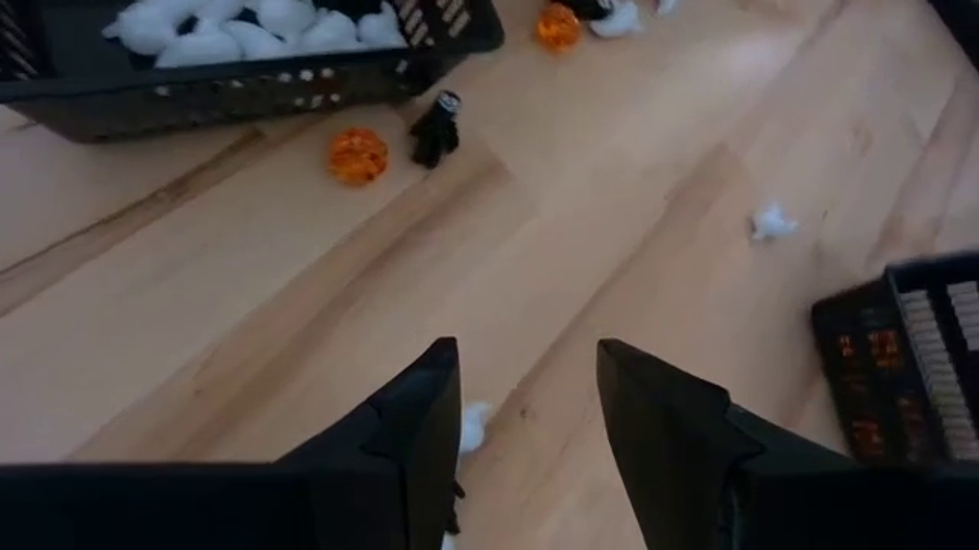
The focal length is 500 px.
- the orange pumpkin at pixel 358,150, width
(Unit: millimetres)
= 22
